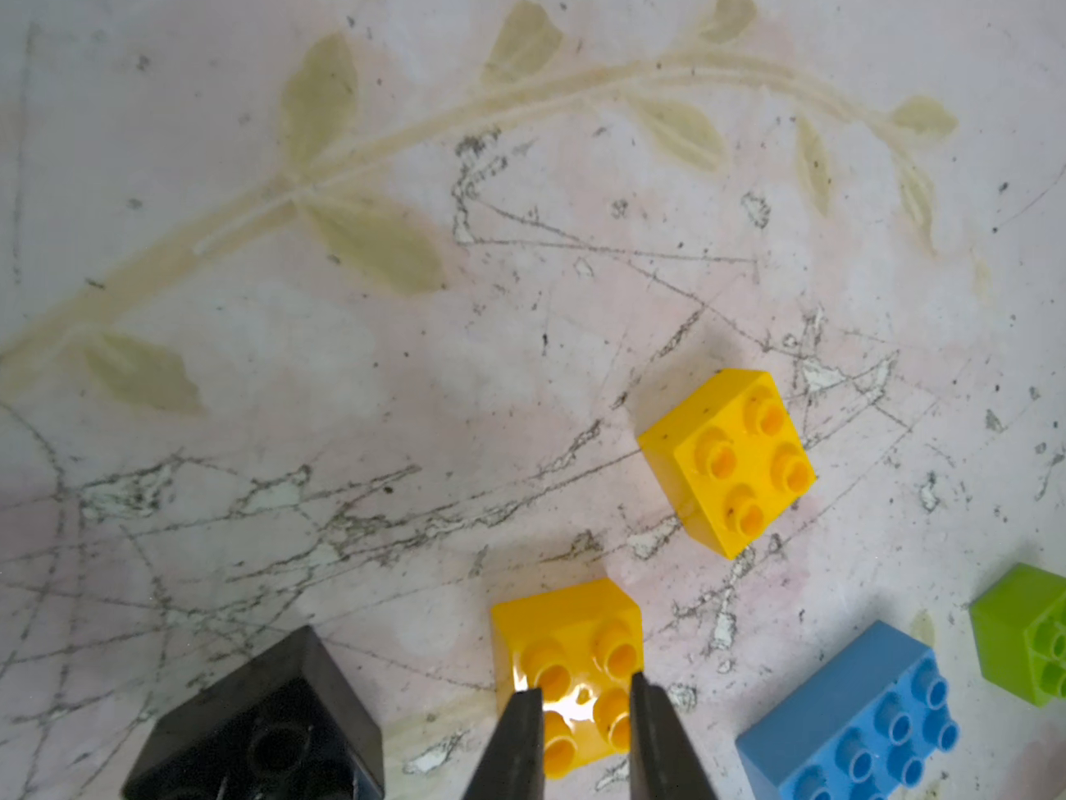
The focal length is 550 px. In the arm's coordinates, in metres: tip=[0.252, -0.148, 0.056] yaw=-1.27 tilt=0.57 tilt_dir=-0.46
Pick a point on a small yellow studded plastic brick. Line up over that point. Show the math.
Small yellow studded plastic brick: pixel (568, 619)
Going straight down, the gripper lands at: (547, 662)
Error right in the image: about 0.007 m
Error up in the image: about 0.005 m
Image right, in the arm's axes = (cos(yaw), sin(yaw)) = (cos(-1.27), sin(-1.27)) = (0.296, -0.955)
Image up, in the arm's axes = (-sin(yaw), cos(yaw)) = (0.955, 0.296)
Move = error right * image right + error up * image up = 0.007 * (0.296, -0.955) + 0.005 * (0.955, 0.296) = (0.007, -0.005) m
Goal = tip + move = (0.252, -0.148) + (0.007, -0.005) = (0.259, -0.153) m
Length of the move = sqrt(0.007^2 + (-0.005)^2) = 0.009 m
Lined up before moving (within 0.02 m)? 0.009 < 0.02, so yes
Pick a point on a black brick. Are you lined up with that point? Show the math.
Black brick: pixel (257, 759)
Going straight down, the gripper lands at: (547, 662)
Error right in the image: about -0.052 m
Error up in the image: about -0.005 m
Image right, in the arm's axes = (cos(yaw), sin(yaw)) = (cos(-1.27), sin(-1.27)) = (0.296, -0.955)
Image up, in the arm's axes = (-sin(yaw), cos(yaw)) = (0.955, 0.296)
Move = error right * image right + error up * image up = -0.052 * (0.296, -0.955) + (-0.005) * (0.955, 0.296) = (-0.020, 0.048) m
Goal = tip + move = (0.252, -0.148) + (-0.020, 0.048) = (0.232, -0.100) m
Length of the move = sqrt((-0.020)^2 + 0.048^2) = 0.052 m
Lined up (within 0.02 m)? 0.052 >= 0.02, so no
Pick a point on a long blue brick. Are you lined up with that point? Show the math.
Long blue brick: pixel (846, 741)
Going straight down, the gripper lands at: (547, 662)
Error right in the image: about 0.091 m
Error up in the image: about -0.042 m
Image right, in the arm's axes = (cos(yaw), sin(yaw)) = (cos(-1.27), sin(-1.27)) = (0.296, -0.955)
Image up, in the arm's axes = (-sin(yaw), cos(yaw)) = (0.955, 0.296)
Move = error right * image right + error up * image up = 0.091 * (0.296, -0.955) + (-0.042) * (0.955, 0.296) = (-0.013, -0.099) m
Goal = tip + move = (0.252, -0.148) + (-0.013, -0.099) = (0.239, -0.247) m
Length of the move = sqrt((-0.013)^2 + (-0.099)^2) = 0.100 m
Lined up (within 0.02 m)? 0.100 >= 0.02, so no
